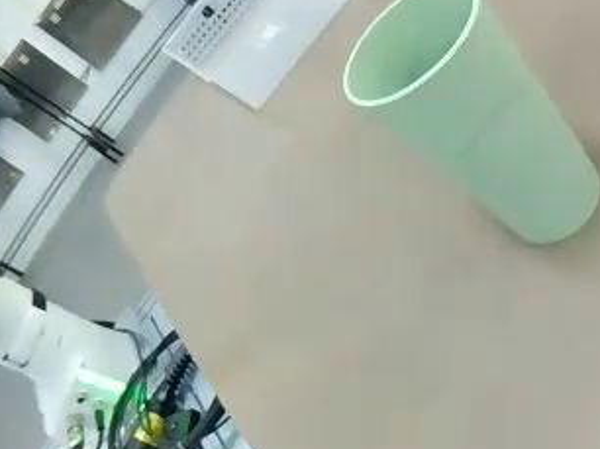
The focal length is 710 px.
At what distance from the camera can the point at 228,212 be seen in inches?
29.68

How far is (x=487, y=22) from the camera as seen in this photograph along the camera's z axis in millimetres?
322

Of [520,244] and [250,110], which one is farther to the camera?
[250,110]

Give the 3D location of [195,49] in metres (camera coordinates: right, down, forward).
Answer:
(-0.152, -0.250, 0.992)

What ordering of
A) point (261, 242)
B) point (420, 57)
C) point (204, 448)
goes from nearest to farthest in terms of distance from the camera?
point (420, 57) → point (261, 242) → point (204, 448)

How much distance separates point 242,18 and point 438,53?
66.7cm

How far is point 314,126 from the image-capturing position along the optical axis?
71.6 cm

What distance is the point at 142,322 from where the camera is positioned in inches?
42.05

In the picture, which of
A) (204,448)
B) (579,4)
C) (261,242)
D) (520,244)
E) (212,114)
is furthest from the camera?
(212,114)

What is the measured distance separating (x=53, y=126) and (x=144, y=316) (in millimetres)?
3093

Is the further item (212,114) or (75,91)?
(75,91)

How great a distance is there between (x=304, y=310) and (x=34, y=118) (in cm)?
360.9

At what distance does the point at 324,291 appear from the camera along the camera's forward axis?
0.56m

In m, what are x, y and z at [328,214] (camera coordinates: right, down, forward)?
(0.024, -0.009, 0.614)

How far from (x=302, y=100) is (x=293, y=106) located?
0.01 m

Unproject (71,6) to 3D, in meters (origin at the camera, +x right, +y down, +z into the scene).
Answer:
(-1.255, -1.195, 3.645)

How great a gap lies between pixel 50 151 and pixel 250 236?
353.5 cm

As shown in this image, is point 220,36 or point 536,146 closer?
point 536,146

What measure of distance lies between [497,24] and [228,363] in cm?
38.5

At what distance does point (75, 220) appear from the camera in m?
3.87

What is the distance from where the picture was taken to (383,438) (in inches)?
17.18

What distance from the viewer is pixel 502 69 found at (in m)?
0.33

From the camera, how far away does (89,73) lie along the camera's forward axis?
150.43 inches
